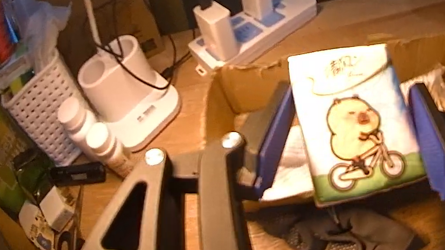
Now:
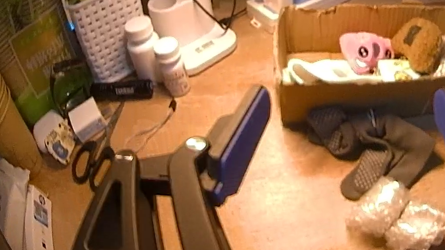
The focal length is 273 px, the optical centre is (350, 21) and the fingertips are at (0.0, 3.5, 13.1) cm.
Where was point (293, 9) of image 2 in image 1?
[227, 68]
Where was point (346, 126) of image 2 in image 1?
[302, 226]
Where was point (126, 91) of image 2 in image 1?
[81, 177]
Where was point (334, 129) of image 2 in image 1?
[290, 227]
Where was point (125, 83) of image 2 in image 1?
[78, 167]
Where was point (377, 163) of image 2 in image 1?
out of view
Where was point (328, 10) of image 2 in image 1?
[270, 64]
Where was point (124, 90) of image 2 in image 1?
[79, 176]
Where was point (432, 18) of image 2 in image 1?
[410, 54]
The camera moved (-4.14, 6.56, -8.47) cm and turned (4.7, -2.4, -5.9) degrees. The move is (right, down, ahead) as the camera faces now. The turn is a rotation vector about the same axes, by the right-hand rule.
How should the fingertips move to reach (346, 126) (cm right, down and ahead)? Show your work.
Same point in image 1: (302, 226)
Lens distortion: too large to triangulate
Depth by eye ≈ 23.0 cm
Right of the camera ≈ -0.3 cm
Down from the camera ≈ 9.3 cm
From the fingertips = (right, down, depth) − fingertips = (-0.3, 9.3, 23.0) − (0.0, 3.5, 13.1) = (-0.3, 5.8, 9.9) cm
Would closing now pinch that exact spot? no
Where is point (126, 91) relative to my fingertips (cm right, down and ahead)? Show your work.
Same point in image 1: (81, 177)
Lens distortion: too large to triangulate
Depth by eye ≈ 21.8 cm
Right of the camera ≈ -24.8 cm
Down from the camera ≈ 7.8 cm
From the fingertips = (right, down, depth) − fingertips = (-24.8, 7.8, 21.8) − (0.0, 3.5, 13.1) = (-24.8, 4.3, 8.7) cm
Would closing now pinch that exact spot? no
